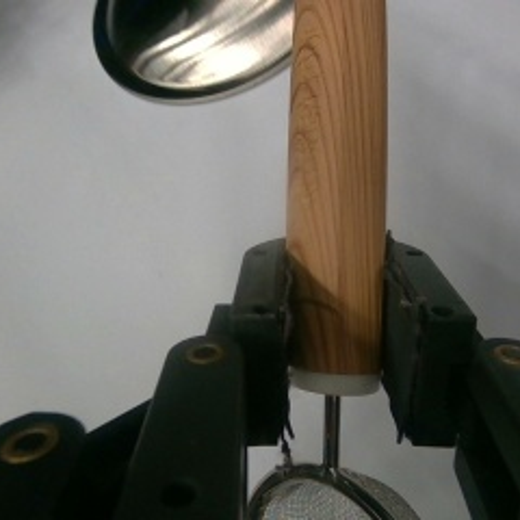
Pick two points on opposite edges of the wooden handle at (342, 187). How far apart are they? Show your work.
True size ≈ 2.0 cm
Edges: (290, 186), (385, 188)
Size in pixels = √((385 - 290)² + (188 - 186)²) = 95 px
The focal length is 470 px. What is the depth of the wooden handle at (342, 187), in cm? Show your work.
Distance from the camera = focal length × true size / size in pixels = 470 × 2.0 / 95 = 9.9 cm
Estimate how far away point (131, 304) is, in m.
0.204
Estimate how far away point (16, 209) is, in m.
0.240
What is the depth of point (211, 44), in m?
0.228
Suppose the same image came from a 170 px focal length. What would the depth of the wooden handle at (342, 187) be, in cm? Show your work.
Distance from the camera = focal length × true size / size in pixels = 170 × 2.0 / 95 = 3.6 cm
